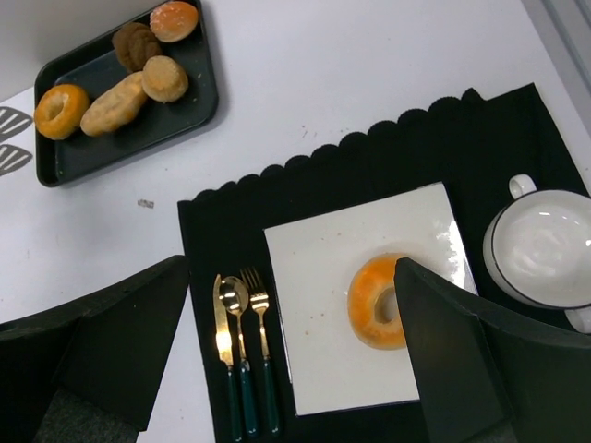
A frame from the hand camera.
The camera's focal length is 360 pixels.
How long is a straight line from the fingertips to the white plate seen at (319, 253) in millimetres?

273

